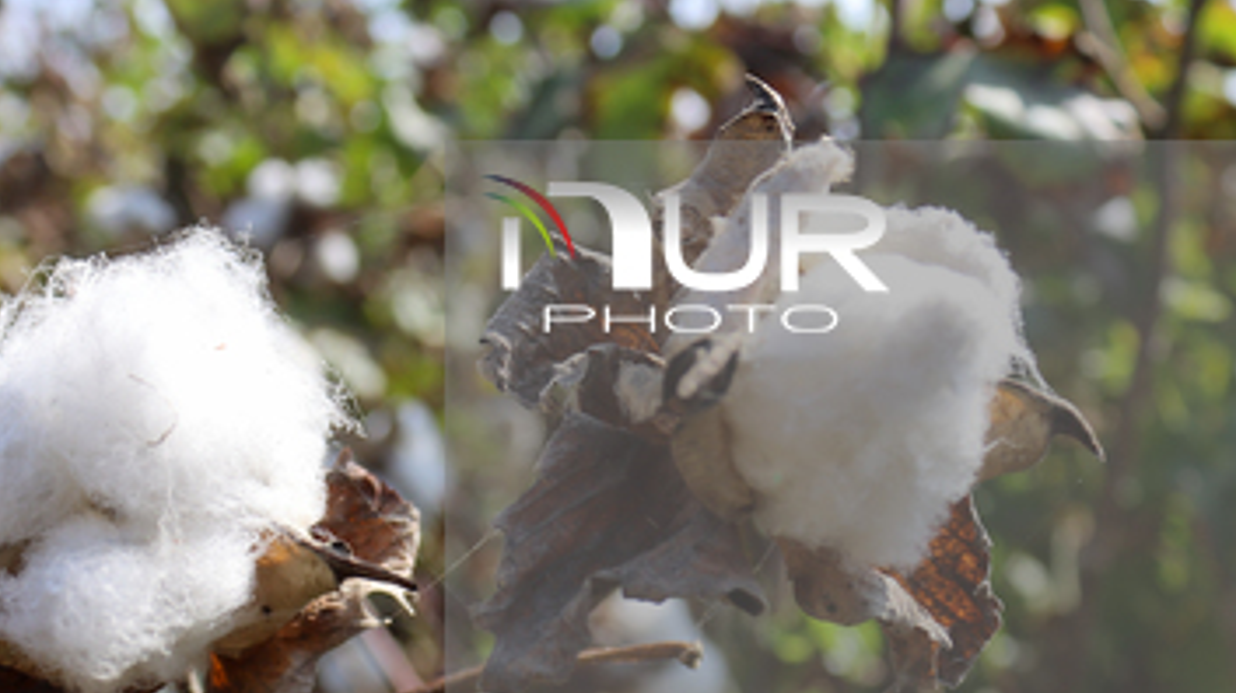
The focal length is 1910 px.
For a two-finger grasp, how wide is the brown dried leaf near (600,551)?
2.5 centimetres
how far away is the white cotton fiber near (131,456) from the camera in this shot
26.7 centimetres
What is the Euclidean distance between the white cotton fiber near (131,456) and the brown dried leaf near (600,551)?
6.7 centimetres
